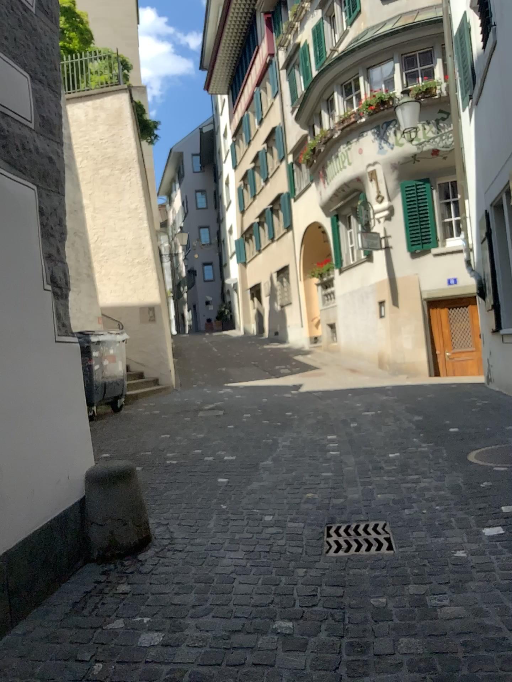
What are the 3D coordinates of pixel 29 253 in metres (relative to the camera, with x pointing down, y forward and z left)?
(-0.43, 2.90, 1.15)

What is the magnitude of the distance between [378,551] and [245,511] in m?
1.03

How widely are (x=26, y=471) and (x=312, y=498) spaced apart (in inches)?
77.6

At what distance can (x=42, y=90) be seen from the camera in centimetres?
319

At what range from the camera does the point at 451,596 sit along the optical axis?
8.05 feet

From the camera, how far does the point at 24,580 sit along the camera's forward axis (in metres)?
2.59

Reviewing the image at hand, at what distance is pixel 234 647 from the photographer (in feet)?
7.25

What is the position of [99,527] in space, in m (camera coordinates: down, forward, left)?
(1.02, 3.12, 0.86)

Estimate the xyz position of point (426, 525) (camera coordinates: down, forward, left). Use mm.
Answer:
(1075, 3326, -981)

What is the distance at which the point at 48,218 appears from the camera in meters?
3.14

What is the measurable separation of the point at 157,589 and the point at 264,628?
2.11 ft

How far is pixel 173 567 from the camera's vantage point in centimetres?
295

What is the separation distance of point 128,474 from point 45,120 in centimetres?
204

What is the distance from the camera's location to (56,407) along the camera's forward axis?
3.05 m

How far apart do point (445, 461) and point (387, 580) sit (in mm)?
2138

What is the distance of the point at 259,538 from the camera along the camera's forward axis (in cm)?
329

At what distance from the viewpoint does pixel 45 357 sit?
2.98 metres
